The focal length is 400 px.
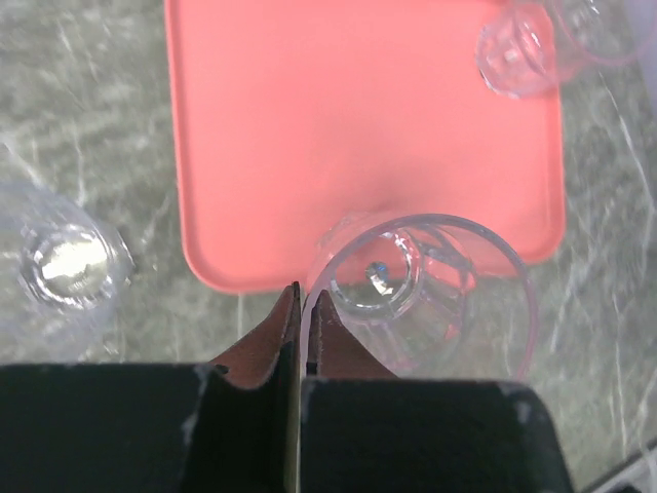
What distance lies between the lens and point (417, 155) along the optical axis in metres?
0.312

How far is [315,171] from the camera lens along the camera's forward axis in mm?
290

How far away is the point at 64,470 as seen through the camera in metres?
0.029

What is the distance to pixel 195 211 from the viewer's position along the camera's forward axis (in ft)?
0.877

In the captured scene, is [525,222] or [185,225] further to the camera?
[525,222]

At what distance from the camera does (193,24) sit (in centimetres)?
26.2

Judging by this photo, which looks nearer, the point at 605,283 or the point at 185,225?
the point at 185,225

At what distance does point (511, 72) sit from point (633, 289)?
240 millimetres

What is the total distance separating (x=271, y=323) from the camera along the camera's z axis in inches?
4.23

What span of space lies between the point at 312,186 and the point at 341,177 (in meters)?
0.023

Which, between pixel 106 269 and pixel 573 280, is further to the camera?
pixel 573 280

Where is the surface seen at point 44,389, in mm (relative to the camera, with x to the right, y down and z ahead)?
(-23, 12, 33)

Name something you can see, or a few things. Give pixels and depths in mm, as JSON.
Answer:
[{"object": "tray", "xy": [339, 123], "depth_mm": 294}]

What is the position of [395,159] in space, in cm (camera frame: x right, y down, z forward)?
(5.2, -6.8, 30.7)

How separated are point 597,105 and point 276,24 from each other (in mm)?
297

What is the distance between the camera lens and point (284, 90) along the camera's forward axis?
0.282m

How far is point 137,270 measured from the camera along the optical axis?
261 millimetres

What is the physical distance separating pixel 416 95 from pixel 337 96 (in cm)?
6.5
